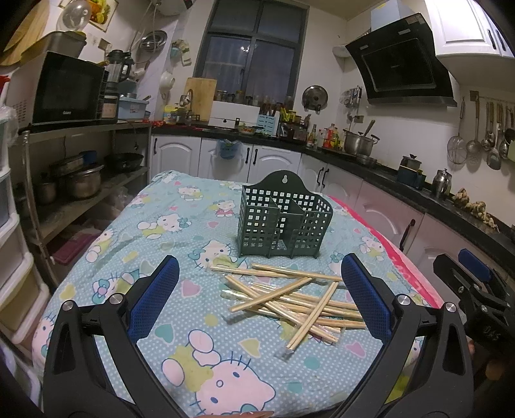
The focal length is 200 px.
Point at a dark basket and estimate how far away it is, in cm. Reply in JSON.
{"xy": [283, 219], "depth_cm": 38.7}
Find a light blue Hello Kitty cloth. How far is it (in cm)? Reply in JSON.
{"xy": [217, 366], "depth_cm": 16.2}
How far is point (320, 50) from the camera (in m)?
1.72
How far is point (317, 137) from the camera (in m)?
1.97
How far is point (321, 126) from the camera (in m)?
2.04
